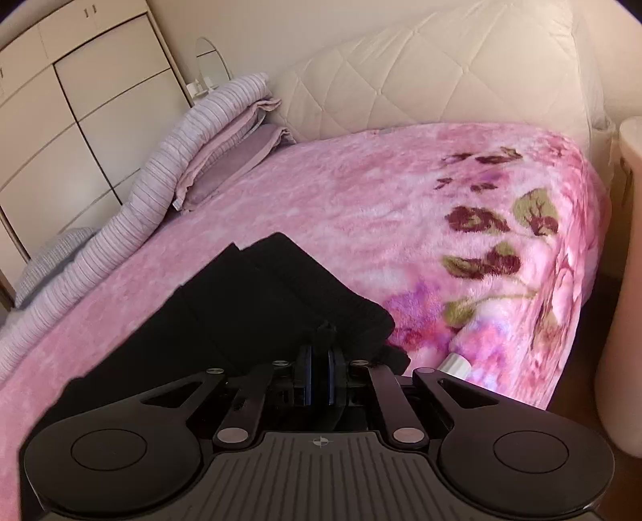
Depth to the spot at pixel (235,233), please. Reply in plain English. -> That's 538 mm.
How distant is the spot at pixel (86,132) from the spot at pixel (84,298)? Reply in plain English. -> About 1672 mm apart.
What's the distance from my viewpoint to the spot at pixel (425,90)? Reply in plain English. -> Roughly 501 mm from the viewpoint.
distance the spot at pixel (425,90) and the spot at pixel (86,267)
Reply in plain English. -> They're about 1018 mm apart.
